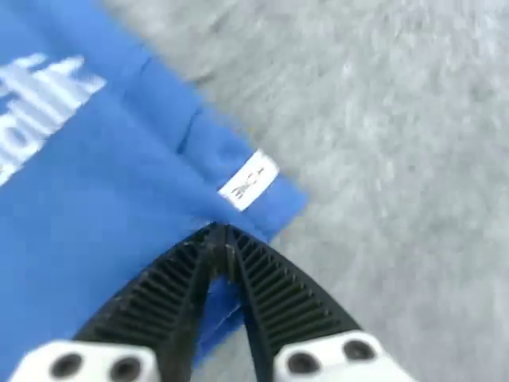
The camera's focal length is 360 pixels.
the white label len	21 millimetres.
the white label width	11 millimetres.
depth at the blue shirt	120 millimetres.
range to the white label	123 millimetres.
